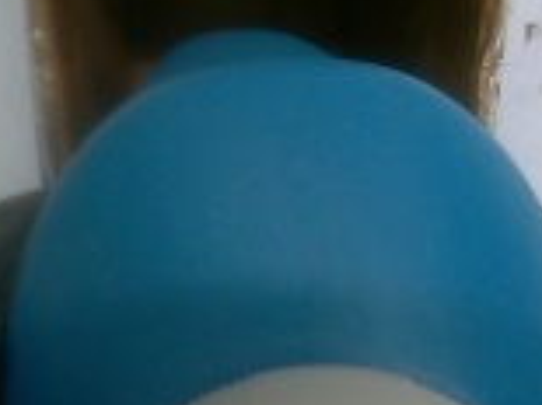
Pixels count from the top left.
Input: does the blue plastic bottle located at <288, 284> sit closer to the lens than the spot at pixel <512, 15> does
(Y/N)
Output: Y.
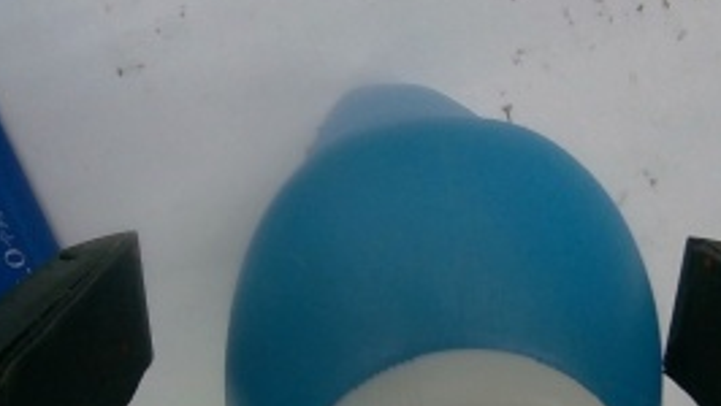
Input: does the spot at pixel <1, 285> sit closer to the lens than the spot at pixel <304, 261> does
(Y/N)
Output: N.
